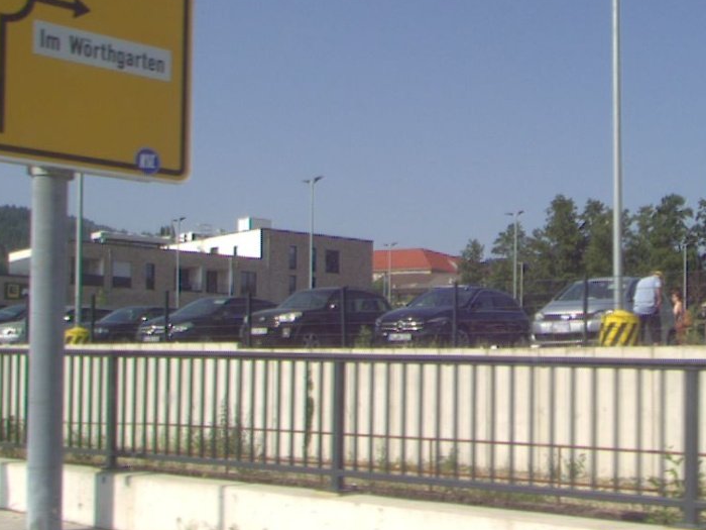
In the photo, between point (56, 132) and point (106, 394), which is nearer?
point (56, 132)

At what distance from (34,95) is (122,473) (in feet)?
36.1

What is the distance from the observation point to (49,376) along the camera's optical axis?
24181 mm

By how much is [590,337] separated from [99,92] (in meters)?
9.61

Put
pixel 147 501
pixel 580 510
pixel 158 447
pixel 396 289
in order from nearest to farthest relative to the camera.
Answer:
pixel 147 501 → pixel 580 510 → pixel 396 289 → pixel 158 447

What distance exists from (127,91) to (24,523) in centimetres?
325

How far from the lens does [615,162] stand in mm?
15792

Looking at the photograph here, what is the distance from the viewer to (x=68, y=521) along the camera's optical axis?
788 centimetres

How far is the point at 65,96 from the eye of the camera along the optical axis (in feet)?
24.8

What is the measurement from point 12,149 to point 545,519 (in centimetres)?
737

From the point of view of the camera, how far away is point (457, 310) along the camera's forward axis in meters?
16.9

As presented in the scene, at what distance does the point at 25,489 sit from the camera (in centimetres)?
851

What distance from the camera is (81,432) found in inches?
313

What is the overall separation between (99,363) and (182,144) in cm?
1604

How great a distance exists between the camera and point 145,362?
22134mm

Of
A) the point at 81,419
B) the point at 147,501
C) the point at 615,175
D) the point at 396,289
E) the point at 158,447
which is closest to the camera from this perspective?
the point at 147,501

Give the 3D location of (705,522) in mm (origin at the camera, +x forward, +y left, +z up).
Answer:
(9839, -3681, -2574)

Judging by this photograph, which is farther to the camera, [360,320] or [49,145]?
[360,320]

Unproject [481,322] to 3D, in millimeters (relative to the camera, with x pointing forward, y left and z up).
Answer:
(16614, -2215, -946)

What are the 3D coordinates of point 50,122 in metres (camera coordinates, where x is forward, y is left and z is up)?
(7.50, 2.13, 0.96)

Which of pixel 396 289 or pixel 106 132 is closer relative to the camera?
pixel 106 132

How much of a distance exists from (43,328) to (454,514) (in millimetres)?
17269

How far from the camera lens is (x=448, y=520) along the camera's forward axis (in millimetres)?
12644
